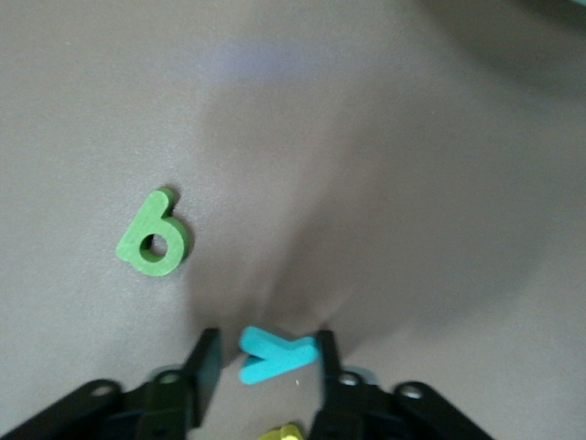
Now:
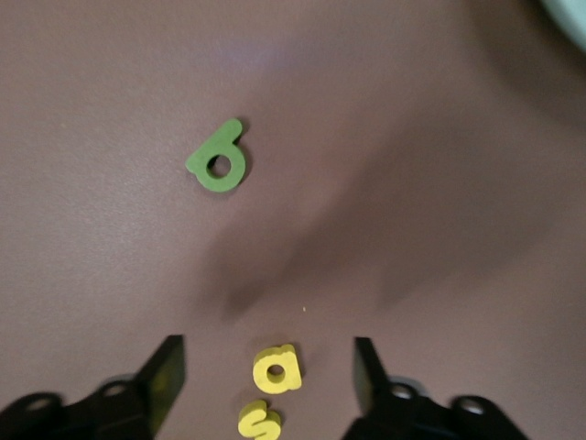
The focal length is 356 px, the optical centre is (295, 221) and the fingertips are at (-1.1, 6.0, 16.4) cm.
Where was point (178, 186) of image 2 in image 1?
[115, 277]
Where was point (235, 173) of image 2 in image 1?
[174, 251]
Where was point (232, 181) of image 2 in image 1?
[173, 261]
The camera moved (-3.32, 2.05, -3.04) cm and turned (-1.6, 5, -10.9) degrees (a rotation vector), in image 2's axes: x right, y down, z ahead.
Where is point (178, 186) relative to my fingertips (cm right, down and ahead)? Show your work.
In image 1: (115, 277)
Lens distortion: small
Without the rotation = (115, 277) rotated by (1.6, -5, 10.9) degrees = (68, 230)
Shift in x = 68 - 178 = -110 px
Pixels from centre = 68 - 295 = -227 px
Depth = (focal length · move right - pixels from centre · move ahead) / shift = (356 · (-3.32) - (-227) · (-3.04)) / (-110) = (-1181.92 - 690.08) / (-110) = -1872 / (-110) = 17.0 cm
Right of the camera = (x - centre x) · depth / focal length = (178 - 295) · 17.0 / 356 = -5.6 cm
Down from the camera = (y - centre y) · depth / focal length = (186 - 221) · 17.0 / 356 = -1.7 cm
Offset = (right, down, depth) - fingertips = (-5.6, -1.7, 17.0) - (-1.1, 6.0, 16.4) = (-4.5, -7.7, 0.6) cm
If I closed now, would that point be between the fingertips? no
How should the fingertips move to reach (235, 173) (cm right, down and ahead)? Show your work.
In image 1: (174, 251)
Lens distortion: small
Without the rotation = (174, 251) rotated by (1.6, -5, 10.9) degrees = (136, 215)
Shift in x = 136 - 235 = -99 px
Pixels from centre = 136 - 295 = -159 px
Depth = (focal length · move right - pixels from centre · move ahead) / shift = (356 · (-3.32) - (-159) · (-3.04)) / (-99) = (-1181.92 - 483.36) / (-99) = -1665.28 / (-99) = 16.8 cm
Right of the camera = (x - centre x) · depth / focal length = (235 - 295) · 16.8 / 356 = -2.8 cm
Down from the camera = (y - centre y) · depth / focal length = (173 - 221) · 16.8 / 356 = -2.3 cm
Offset = (right, down, depth) - fingertips = (-2.8, -2.3, 16.8) - (-1.1, 6.0, 16.4) = (-1.7, -8.3, 0.4) cm
If I closed now, would that point be between the fingertips? no
